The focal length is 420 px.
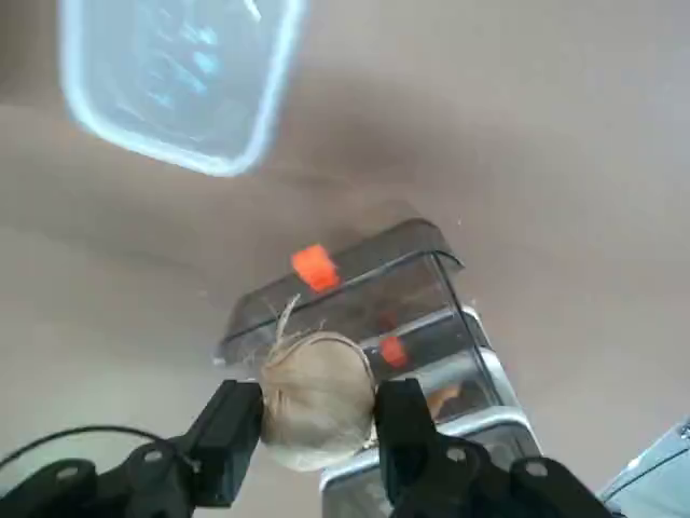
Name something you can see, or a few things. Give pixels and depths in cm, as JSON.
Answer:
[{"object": "whitish bulb", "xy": [314, 403], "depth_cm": 12.8}]

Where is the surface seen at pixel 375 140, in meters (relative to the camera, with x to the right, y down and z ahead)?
(0.017, -0.074, 0.252)

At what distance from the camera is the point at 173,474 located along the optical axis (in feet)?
0.293

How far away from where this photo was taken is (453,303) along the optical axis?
12.36 inches

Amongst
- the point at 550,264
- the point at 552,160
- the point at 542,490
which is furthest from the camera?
the point at 550,264

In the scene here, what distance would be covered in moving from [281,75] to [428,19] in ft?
0.276

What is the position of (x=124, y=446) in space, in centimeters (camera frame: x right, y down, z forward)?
(-21.1, 17.2, 39.0)

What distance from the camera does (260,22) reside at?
21.8 centimetres

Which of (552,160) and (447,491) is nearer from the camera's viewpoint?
(447,491)

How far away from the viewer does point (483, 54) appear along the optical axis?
229mm

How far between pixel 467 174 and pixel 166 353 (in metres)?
0.265

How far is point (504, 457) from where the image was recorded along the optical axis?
0.713ft

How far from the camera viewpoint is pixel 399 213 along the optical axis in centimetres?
27.6

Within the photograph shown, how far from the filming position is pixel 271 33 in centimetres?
22.1

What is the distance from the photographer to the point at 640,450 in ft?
1.354

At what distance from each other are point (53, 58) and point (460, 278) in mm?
283

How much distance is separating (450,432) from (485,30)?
22.1cm

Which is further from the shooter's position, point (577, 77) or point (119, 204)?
point (119, 204)
